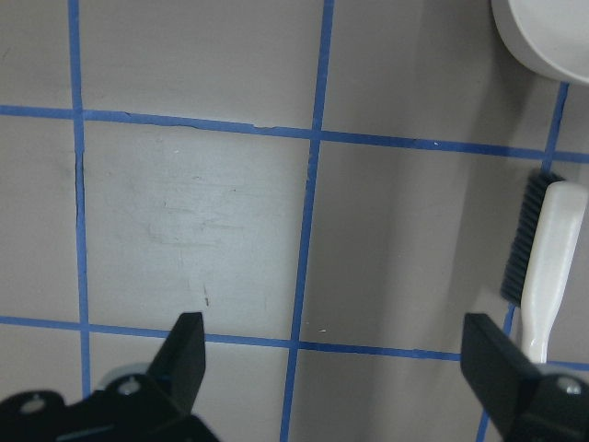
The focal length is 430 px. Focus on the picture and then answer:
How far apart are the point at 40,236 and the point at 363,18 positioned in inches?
15.66

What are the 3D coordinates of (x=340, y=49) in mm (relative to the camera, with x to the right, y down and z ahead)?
(37, -163, 411)

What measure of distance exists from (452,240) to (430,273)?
4.2 cm

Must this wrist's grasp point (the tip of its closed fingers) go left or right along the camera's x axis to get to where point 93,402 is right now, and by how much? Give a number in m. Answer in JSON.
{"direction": "left", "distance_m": 0.058}

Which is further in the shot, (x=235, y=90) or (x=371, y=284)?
(x=371, y=284)

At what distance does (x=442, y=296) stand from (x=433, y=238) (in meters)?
0.069

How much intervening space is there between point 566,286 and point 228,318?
1.234ft

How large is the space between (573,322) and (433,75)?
321mm

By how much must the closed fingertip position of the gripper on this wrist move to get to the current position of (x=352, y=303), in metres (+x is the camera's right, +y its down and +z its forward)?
(0.045, 0.054, 0.318)

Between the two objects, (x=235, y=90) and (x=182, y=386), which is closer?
(x=182, y=386)

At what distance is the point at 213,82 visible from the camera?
418 mm

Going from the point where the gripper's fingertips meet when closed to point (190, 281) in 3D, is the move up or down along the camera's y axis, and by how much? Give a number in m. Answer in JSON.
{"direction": "down", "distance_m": 0.029}

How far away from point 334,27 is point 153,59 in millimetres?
176

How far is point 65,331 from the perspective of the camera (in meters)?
0.484

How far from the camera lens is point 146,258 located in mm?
463

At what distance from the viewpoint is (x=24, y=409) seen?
0.089m

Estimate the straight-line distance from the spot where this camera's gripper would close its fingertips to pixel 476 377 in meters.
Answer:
0.051

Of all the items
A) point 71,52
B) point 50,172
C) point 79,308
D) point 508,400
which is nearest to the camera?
point 508,400

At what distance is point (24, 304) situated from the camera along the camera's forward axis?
476 millimetres

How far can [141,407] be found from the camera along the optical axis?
0.299ft

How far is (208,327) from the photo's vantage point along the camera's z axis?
19.05 inches

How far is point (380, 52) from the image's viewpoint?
41.2 cm

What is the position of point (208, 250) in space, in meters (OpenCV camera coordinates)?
(-0.100, 0.034, 0.461)

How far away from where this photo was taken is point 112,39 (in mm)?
408

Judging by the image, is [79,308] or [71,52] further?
[79,308]

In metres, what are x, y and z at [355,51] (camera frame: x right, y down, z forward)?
(0.051, -0.161, 0.412)

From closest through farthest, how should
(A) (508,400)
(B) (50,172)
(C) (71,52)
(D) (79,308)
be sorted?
(A) (508,400) → (C) (71,52) → (B) (50,172) → (D) (79,308)
